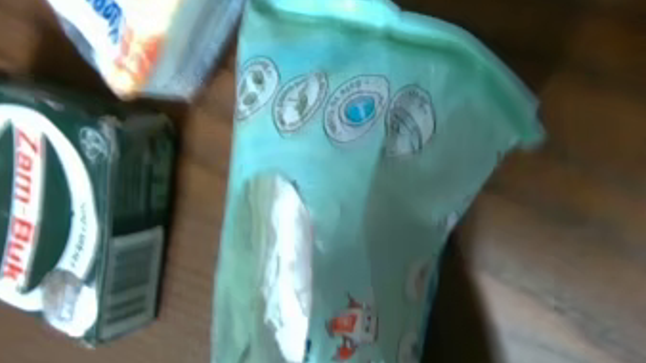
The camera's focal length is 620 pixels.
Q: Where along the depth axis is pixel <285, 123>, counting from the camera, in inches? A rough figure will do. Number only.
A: 5
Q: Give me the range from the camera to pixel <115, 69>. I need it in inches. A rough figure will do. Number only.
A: 6
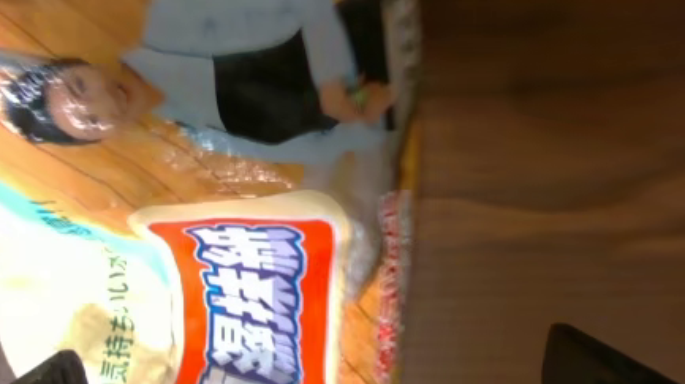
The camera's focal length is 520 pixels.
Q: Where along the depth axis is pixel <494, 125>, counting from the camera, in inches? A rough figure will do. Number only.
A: 6
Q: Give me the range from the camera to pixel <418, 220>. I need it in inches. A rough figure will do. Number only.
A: 6
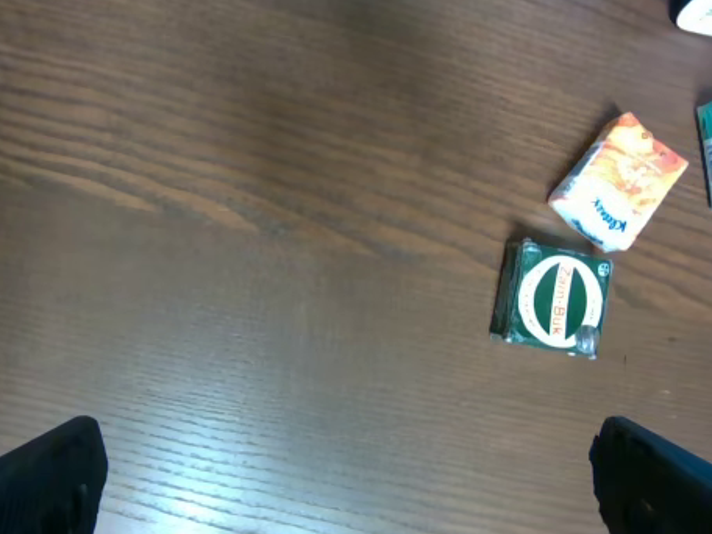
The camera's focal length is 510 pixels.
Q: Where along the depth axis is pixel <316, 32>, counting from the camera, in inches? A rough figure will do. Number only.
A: 13
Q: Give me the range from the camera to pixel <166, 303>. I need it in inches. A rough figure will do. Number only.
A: 12
